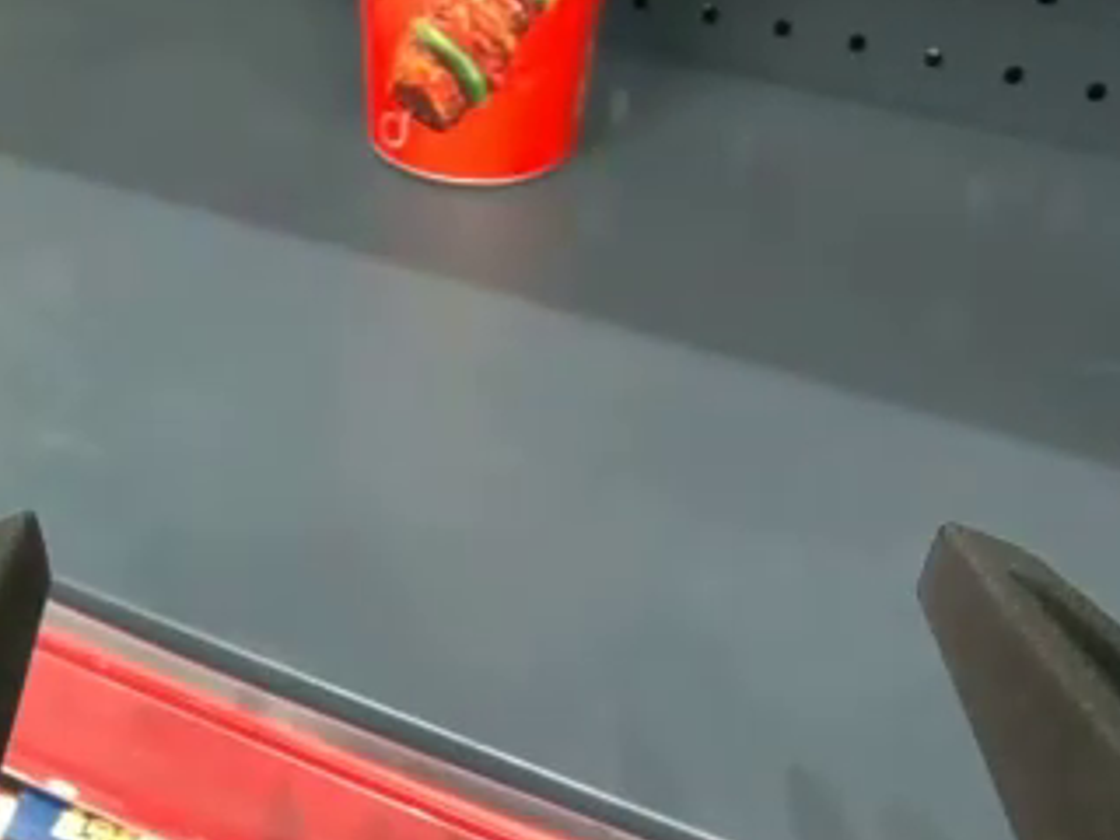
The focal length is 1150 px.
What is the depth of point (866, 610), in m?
0.244
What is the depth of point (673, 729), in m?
0.224
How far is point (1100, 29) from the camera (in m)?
0.356
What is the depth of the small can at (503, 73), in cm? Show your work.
True size ≈ 6.4 cm
Opposite edges: (365, 73), (586, 73)
Size in pixels = 586 - 365 = 221 px
Distance = focal length * true size / size in pixels = 1150 * 6.4 / 221 = 33.3 cm
